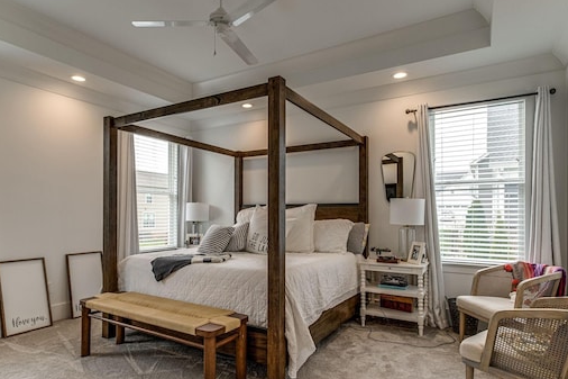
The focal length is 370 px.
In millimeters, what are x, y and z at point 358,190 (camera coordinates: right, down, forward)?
(900, 18, 4497)

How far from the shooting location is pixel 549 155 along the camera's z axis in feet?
11.3

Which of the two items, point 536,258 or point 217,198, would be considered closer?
point 536,258

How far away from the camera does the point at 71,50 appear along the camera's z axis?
357 centimetres

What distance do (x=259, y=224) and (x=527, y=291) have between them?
8.34ft

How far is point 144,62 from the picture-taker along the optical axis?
4.30 m

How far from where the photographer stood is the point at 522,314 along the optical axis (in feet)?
6.43

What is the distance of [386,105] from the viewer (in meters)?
4.40

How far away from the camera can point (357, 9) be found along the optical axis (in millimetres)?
3239

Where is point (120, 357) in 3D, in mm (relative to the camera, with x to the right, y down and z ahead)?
(-1315, 1347, 2838)

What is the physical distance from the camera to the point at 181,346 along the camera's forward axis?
307 cm

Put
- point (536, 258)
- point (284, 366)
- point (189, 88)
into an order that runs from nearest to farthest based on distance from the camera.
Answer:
point (284, 366)
point (536, 258)
point (189, 88)

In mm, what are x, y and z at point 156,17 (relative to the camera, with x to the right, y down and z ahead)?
(-1183, -1586, 3362)

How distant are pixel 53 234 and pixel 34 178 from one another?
64 cm

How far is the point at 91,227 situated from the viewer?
14.1 ft

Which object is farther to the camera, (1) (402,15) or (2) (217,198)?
(2) (217,198)

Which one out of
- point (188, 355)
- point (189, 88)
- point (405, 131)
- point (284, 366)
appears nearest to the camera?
point (284, 366)

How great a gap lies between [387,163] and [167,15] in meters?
2.76

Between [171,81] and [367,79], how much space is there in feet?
8.19

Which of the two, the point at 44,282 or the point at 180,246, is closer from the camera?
the point at 44,282

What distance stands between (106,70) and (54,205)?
1593 mm

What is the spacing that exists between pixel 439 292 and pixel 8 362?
12.9 ft

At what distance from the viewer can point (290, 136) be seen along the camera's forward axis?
4.95 metres
